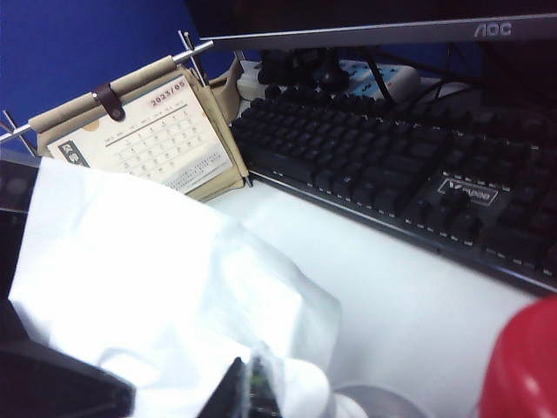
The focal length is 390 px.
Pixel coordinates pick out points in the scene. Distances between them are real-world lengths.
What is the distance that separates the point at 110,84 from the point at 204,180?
0.137 meters

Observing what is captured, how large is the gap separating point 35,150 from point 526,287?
1.533ft

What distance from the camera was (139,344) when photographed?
5.95 inches

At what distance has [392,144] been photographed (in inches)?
14.39

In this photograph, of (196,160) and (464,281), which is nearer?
(464,281)

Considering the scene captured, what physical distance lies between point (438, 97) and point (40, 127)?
0.429 metres

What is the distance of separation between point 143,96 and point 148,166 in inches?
2.91

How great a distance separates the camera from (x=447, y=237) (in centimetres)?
29.2

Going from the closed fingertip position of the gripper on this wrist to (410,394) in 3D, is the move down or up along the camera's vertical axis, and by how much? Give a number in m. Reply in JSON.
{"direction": "down", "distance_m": 0.080}

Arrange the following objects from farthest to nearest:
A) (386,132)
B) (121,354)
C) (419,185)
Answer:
(386,132) > (419,185) > (121,354)

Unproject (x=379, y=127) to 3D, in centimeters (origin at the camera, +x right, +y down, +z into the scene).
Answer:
(9.4, -7.8, 38.5)

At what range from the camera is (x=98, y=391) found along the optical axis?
0.144 m

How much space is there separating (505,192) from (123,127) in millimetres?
362

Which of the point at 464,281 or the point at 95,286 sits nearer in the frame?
the point at 95,286

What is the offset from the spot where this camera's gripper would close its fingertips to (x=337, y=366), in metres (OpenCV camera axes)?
(0.046, 0.073, 0.181)

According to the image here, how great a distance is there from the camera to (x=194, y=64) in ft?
1.396

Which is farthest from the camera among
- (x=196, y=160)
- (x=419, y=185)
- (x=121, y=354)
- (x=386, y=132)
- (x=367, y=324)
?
(x=196, y=160)

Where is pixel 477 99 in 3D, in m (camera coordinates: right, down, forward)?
(0.205, -0.114, 0.420)

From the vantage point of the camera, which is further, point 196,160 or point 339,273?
point 196,160

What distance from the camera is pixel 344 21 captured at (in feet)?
1.092

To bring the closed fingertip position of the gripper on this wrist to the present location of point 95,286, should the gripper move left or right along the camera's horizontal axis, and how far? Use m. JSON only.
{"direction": "left", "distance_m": 0.070}

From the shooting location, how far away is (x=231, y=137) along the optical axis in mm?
444

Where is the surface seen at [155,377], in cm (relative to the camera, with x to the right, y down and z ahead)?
(-4.7, 6.2, 14.6)

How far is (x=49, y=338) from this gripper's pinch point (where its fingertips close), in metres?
0.109

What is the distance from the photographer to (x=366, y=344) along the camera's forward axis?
11.08 inches

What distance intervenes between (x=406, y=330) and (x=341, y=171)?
0.504 ft

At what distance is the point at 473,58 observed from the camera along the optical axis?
0.436m
